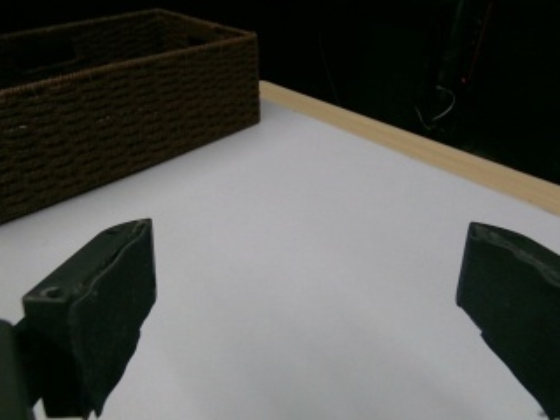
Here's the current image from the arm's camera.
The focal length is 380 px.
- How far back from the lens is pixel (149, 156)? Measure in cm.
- 44.9 cm
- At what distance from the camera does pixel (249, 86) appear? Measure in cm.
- 51.1 cm
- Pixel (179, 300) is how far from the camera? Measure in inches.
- 11.9 in
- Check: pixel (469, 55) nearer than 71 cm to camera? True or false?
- False
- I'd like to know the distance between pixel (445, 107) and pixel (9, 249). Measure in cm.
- 172.3 cm
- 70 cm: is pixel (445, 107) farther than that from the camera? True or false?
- True
